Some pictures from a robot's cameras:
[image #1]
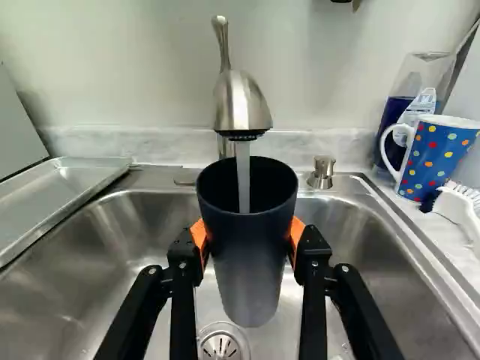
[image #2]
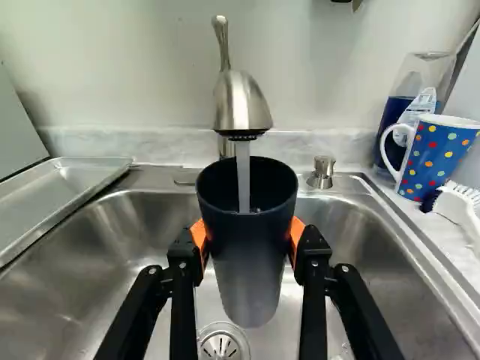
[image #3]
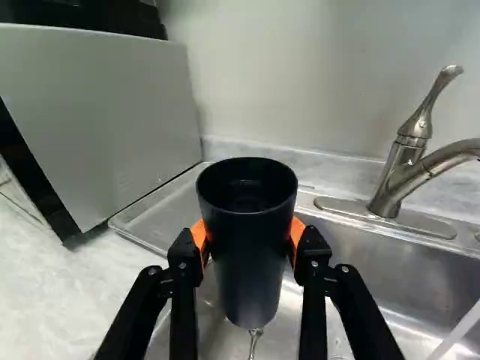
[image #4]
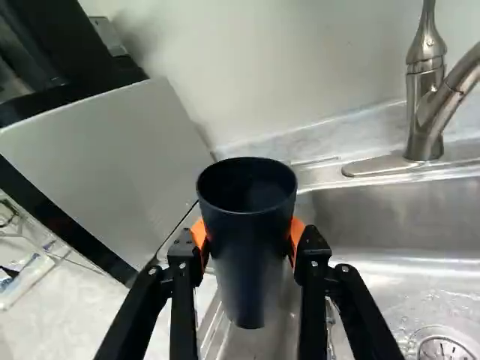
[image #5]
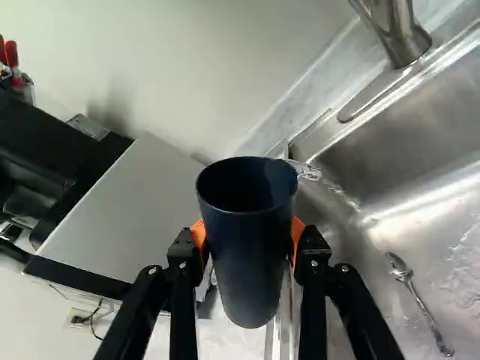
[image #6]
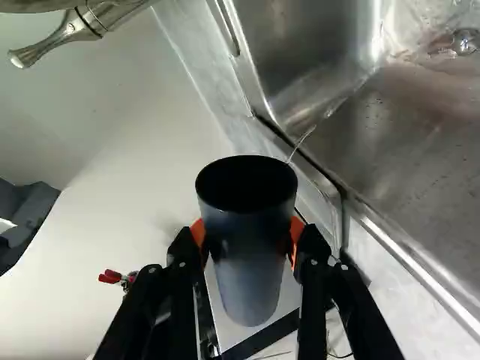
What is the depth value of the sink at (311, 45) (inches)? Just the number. 11.3
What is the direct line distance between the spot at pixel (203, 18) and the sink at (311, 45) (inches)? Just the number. 8.1
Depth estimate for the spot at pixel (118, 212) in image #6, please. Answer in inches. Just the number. 21.5
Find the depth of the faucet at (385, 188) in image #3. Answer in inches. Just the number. 13.1
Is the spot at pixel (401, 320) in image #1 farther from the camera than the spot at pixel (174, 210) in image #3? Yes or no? No
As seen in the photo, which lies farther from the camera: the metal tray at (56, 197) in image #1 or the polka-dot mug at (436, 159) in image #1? metal tray
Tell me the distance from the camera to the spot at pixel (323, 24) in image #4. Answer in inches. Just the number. 13.3
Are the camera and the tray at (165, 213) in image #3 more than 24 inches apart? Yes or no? No
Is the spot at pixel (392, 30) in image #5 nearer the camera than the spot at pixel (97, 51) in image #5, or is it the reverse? spot at pixel (392, 30) in image #5
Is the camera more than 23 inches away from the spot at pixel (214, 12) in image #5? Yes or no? No
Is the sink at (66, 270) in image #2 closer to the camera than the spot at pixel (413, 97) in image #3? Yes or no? Yes
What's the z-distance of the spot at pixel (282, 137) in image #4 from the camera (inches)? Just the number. 18.9
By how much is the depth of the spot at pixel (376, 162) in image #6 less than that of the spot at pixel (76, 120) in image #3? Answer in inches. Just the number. 1.7
